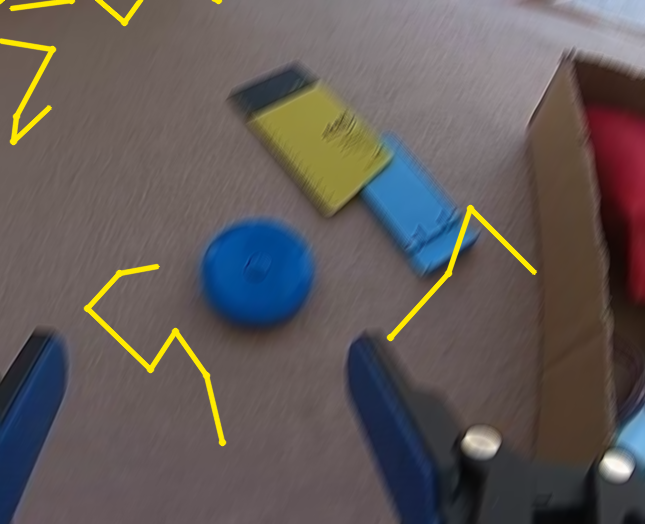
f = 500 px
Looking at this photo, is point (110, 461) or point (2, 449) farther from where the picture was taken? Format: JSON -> {"answer": "point (110, 461)"}
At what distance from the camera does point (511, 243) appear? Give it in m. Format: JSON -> {"answer_m": 0.256}
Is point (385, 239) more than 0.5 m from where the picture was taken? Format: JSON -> {"answer": false}
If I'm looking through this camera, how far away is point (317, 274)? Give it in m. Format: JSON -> {"answer_m": 0.238}
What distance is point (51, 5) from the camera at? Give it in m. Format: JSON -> {"answer_m": 0.310}
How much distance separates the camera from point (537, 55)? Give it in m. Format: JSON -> {"answer_m": 0.328}
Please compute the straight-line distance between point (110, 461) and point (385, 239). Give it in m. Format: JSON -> {"answer_m": 0.164}
